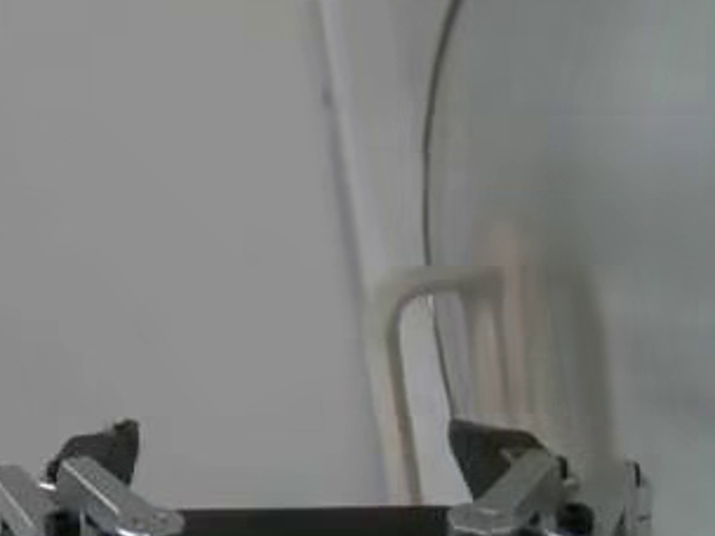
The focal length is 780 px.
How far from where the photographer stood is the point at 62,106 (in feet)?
1.716

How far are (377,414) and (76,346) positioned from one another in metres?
0.234

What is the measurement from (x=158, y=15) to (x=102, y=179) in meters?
0.123

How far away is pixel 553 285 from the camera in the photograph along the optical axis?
0.278m

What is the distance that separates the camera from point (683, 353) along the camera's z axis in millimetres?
214

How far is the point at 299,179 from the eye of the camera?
22.33 inches

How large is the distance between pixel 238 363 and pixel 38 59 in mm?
262

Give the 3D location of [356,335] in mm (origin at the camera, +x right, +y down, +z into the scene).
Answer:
(-3, 50, 592)

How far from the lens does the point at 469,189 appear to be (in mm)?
336

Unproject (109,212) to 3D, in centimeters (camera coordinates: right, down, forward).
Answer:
(-18.0, -4.0, 54.0)

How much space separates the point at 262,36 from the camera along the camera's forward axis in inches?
21.55

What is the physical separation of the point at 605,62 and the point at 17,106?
0.429 meters

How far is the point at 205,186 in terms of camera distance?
55.3 cm

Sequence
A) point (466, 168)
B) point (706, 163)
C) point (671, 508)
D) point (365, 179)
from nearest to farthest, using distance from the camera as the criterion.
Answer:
point (706, 163) → point (671, 508) → point (466, 168) → point (365, 179)

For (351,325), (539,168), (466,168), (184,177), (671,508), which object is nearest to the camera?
(671,508)

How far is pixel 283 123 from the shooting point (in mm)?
559

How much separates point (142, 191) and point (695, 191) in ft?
1.384

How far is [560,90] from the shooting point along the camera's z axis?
24.7cm

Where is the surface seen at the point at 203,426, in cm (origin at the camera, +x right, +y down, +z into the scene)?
(-11.8, 12.0, 57.8)

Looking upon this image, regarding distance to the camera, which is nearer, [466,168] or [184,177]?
[466,168]

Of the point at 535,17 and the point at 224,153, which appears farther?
the point at 224,153

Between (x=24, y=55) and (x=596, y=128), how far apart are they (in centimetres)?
42.5
